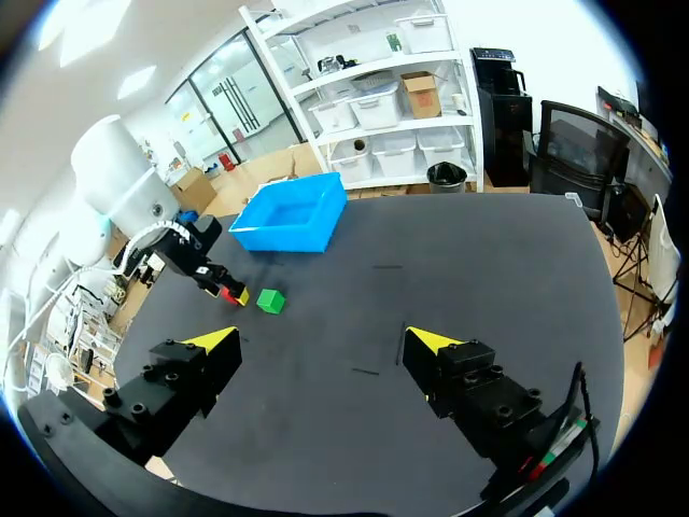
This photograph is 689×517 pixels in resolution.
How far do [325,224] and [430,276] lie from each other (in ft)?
0.680

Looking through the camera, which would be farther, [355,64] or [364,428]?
[355,64]

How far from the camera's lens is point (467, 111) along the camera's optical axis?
39.53 inches

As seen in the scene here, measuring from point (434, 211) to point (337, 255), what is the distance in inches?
7.63

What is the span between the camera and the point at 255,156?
3.812 meters

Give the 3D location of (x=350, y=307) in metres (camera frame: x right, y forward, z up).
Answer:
(0.027, 0.320, -0.080)

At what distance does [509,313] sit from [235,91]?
167.48 inches

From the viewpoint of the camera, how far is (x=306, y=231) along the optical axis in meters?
0.379

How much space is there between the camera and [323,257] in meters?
0.409

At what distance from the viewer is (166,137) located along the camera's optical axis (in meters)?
3.257

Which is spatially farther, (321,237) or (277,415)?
(321,237)

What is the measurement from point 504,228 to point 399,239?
18.5cm

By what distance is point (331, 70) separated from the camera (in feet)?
3.594

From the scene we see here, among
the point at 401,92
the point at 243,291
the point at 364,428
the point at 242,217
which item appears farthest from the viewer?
the point at 401,92

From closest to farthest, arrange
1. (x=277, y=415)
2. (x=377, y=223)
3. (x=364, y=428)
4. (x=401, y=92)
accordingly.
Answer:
(x=364, y=428) → (x=277, y=415) → (x=377, y=223) → (x=401, y=92)

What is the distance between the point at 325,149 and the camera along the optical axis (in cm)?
169.4

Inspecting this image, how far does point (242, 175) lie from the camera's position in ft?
10.565

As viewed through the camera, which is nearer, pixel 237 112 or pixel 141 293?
pixel 141 293

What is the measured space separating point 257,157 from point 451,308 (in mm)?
3967

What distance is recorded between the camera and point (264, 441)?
0.708 ft

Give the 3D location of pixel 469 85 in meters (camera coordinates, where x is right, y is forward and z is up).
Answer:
(0.745, 0.807, 0.895)

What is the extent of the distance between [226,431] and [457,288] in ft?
1.300

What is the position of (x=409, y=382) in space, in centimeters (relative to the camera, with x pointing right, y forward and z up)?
(8.9, 21.8, -15.0)
